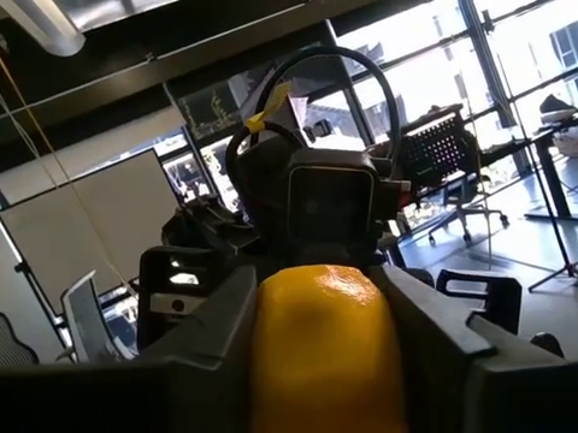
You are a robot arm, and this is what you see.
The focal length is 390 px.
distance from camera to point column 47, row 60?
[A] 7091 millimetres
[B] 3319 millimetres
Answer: B
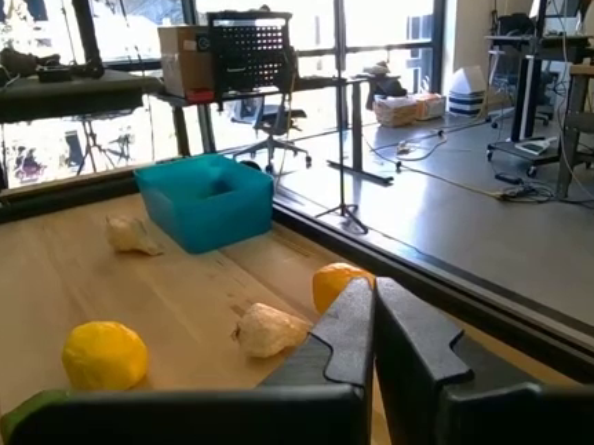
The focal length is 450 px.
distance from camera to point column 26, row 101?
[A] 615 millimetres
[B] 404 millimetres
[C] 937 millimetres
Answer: C
